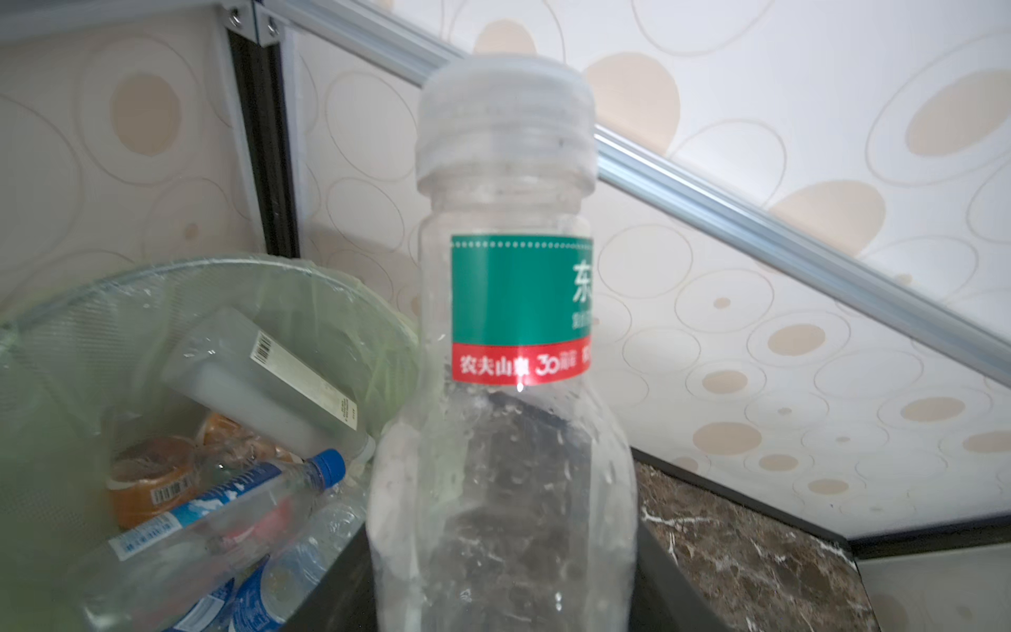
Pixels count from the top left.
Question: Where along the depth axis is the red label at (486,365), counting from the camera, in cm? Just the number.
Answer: 6.8

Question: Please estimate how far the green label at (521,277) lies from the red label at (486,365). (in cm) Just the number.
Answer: 1.7

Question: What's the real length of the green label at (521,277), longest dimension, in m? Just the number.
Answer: 0.029

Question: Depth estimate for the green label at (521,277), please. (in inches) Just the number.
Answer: 2.6

